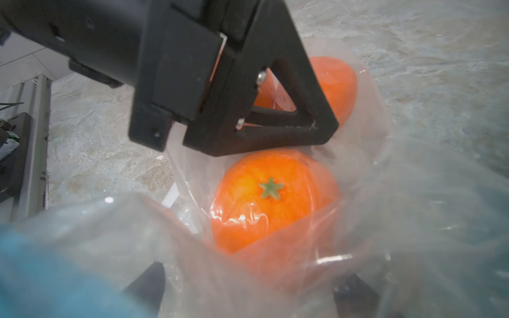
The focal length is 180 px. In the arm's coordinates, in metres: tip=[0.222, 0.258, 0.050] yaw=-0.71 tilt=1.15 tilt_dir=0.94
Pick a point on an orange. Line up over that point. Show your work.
Orange: pixel (275, 198)
Where the gripper would land: (257, 283)
Error right in the picture ~ 0.018 m
Error up in the picture ~ 0.028 m
Picture right, in the arm's axes = (cos(yaw), sin(yaw)) = (cos(-0.71), sin(-0.71)) = (0.758, -0.652)
Picture up, in the arm's axes = (-sin(yaw), cos(yaw)) = (0.652, 0.758)
Move = error right * picture right + error up * picture up = 0.018 * (0.758, -0.652) + 0.028 * (0.652, 0.758) = (0.032, 0.009) m
Goal = tip + move = (0.222, 0.258) + (0.032, 0.009) = (0.254, 0.267) m
Distance to move = sqrt(0.032**2 + 0.009**2) = 0.033 m
Already lined up (within 0.02 m)? 0.033 >= 0.02, so no
